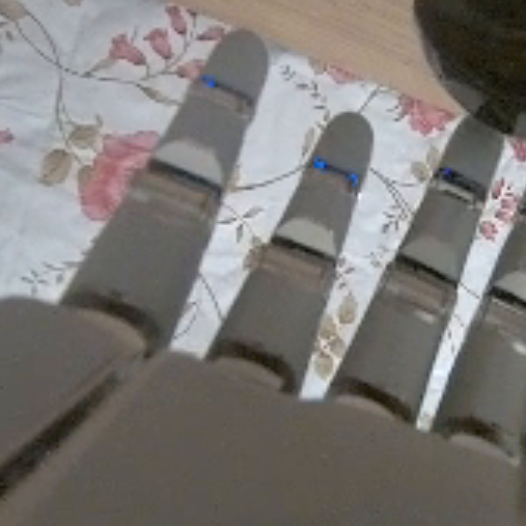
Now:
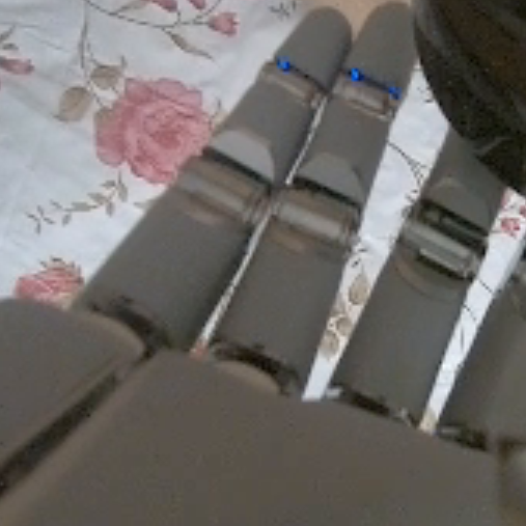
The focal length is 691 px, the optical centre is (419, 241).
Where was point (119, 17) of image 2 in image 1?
[91, 77]
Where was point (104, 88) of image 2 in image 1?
[83, 148]
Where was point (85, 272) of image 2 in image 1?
hidden
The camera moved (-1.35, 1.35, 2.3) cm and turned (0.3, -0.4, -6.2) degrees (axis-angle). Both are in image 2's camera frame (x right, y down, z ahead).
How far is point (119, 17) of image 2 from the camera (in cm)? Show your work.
Match in image 1: (91, 77)
Lens distortion: small, but non-square pixels can throw off triangulation
Estimated depth ≈ 54.0 cm
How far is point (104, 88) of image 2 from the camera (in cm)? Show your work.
Match in image 1: (83, 148)
Lens distortion: small, but non-square pixels can throw off triangulation
Estimated depth ≈ 52.8 cm
